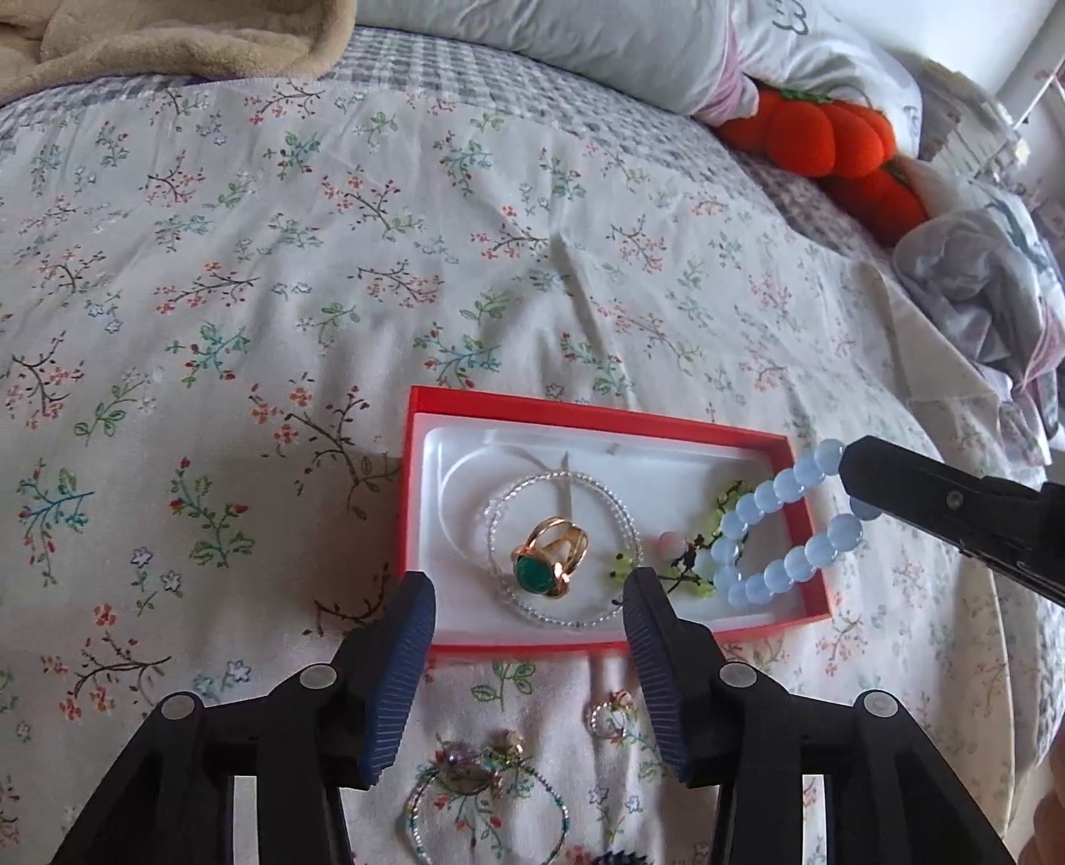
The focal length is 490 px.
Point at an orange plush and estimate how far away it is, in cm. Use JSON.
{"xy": [841, 145], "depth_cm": 55.4}
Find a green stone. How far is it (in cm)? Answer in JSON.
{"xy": [534, 575], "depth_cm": 16.4}
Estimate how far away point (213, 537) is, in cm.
16.3
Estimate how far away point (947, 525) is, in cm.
9.4
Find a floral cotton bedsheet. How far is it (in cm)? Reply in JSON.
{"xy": [234, 277], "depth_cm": 22.7}
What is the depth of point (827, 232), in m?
0.55
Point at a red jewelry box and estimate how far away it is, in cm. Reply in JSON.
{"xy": [482, 442], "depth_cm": 19.1}
